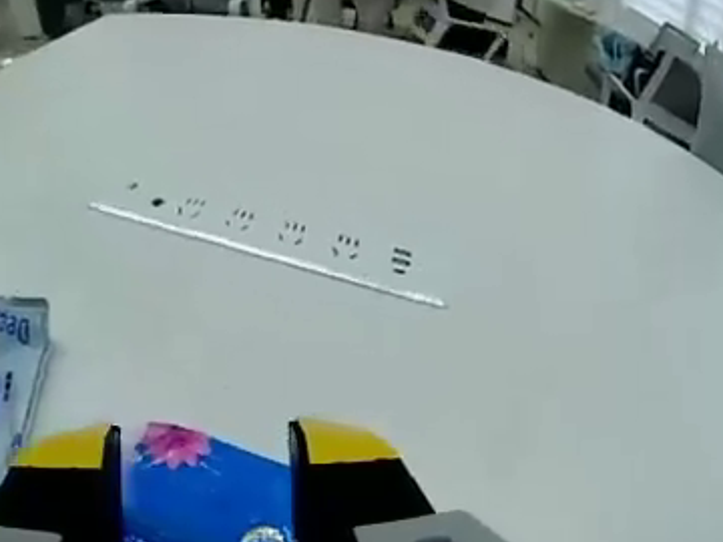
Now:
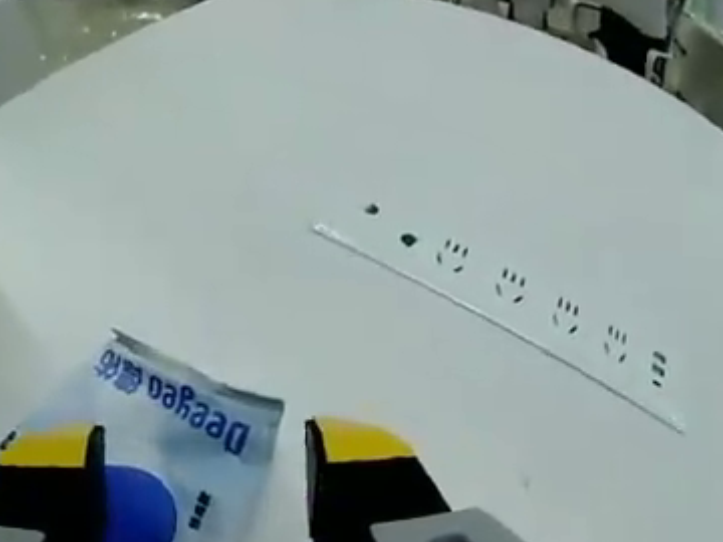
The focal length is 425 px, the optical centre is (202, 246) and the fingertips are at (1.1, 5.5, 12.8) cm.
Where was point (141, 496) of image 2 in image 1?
out of view
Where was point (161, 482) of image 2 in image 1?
out of view
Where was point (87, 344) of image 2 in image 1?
out of view
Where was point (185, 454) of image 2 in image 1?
out of view
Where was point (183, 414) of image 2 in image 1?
out of view
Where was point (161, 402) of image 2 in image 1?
out of view
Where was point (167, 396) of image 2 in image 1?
out of view
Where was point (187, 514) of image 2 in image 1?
[2, 392]
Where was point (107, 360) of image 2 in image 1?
out of view
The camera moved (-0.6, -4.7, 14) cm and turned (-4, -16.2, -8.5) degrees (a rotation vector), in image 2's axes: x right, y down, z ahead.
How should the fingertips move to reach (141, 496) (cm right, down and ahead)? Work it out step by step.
Same point in image 1: out of view, so can't triangulate
Depth by eye ≈ 15.6 cm
Right of the camera ≈ -2.6 cm
Down from the camera ≈ 10.6 cm
From the fingertips = (right, down, depth) - fingertips = (-2.6, 10.6, 15.6) - (1.1, 5.5, 12.8) = (-3.7, 5.1, 2.8) cm
Would the fingertips close on that exact spot? no
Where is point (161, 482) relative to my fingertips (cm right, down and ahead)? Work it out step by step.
Same point in image 1: out of view, so can't triangulate
Depth by eye ≈ 15.9 cm
Right of the camera ≈ -1.7 cm
Down from the camera ≈ 10.0 cm
From the fingertips = (right, down, depth) - fingertips = (-1.7, 10.0, 15.9) - (1.1, 5.5, 12.8) = (-2.8, 4.5, 3.1) cm
Would the fingertips close on that exact spot? no
